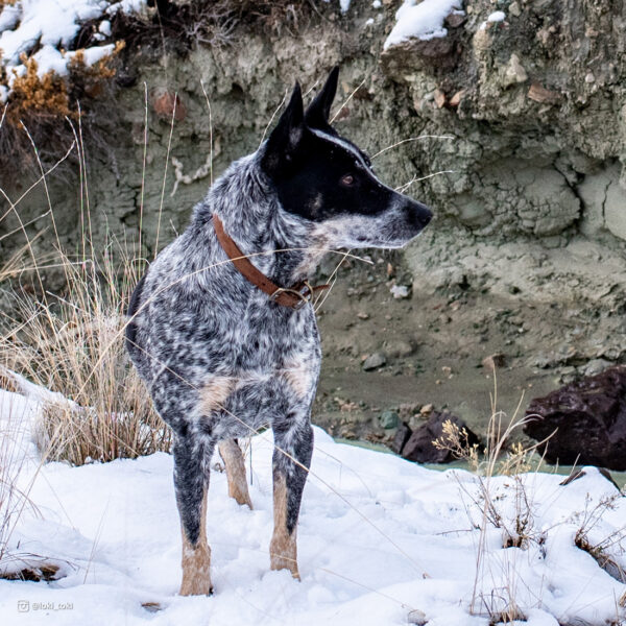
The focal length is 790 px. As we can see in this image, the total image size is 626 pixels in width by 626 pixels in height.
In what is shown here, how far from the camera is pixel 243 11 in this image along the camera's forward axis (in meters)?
7.68

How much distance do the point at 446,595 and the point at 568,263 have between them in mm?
4687

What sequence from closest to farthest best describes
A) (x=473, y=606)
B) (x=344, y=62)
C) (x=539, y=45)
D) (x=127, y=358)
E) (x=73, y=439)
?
(x=473, y=606) < (x=73, y=439) < (x=127, y=358) < (x=539, y=45) < (x=344, y=62)

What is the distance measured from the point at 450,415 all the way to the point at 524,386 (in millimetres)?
759

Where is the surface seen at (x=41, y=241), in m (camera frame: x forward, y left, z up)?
(8.36, 2.87, 0.76)

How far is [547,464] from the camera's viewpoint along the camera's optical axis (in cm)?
538

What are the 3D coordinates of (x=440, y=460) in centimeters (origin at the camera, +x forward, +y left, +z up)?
(556, -90, -104)

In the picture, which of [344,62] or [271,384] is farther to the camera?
[344,62]

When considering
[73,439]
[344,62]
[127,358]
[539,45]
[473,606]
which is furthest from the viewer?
[344,62]

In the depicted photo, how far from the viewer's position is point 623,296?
6.51 metres

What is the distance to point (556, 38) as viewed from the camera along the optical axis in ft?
20.1

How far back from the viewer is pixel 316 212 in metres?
2.75

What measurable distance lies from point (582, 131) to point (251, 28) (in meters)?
3.30

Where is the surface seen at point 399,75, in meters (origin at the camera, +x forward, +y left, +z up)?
(6.93, -0.75, 2.08)

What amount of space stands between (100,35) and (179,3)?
823 mm

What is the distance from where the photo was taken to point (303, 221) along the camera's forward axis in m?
2.76

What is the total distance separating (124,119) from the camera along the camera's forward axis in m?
8.04

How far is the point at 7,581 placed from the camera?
272 cm

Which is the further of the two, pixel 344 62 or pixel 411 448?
pixel 344 62

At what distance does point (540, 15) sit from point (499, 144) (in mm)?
1110

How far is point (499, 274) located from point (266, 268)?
470 cm

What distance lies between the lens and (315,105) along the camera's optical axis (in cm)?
291

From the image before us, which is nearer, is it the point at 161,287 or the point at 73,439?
the point at 161,287
